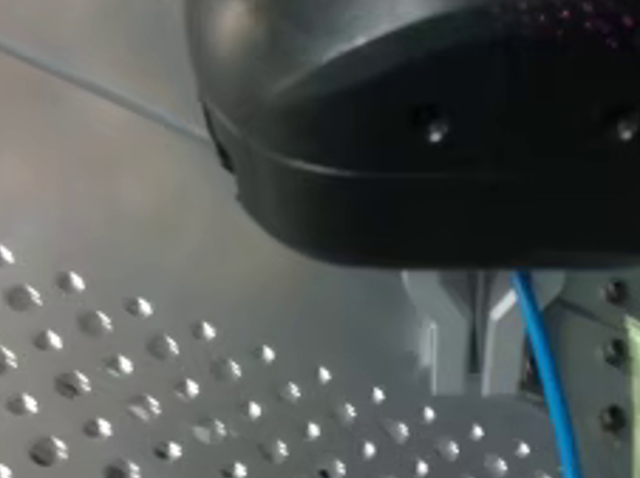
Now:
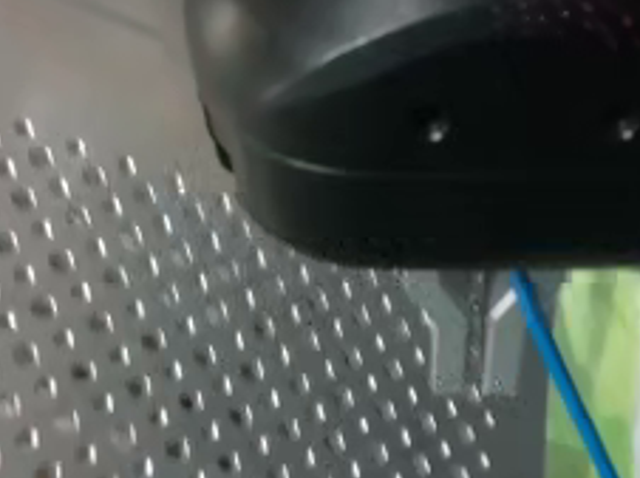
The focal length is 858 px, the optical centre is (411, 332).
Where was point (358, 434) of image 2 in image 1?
out of view
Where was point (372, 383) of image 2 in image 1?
out of view
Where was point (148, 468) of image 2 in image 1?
out of view
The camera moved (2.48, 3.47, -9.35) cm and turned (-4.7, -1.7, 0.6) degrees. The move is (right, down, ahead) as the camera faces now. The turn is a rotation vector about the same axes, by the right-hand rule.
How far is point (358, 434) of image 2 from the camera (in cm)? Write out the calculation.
Match in image 1: out of view, so can't triangulate
Depth: about 35.7 cm
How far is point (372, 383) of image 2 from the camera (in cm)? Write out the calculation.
Match in image 1: out of view, so can't triangulate
Depth: about 36.9 cm
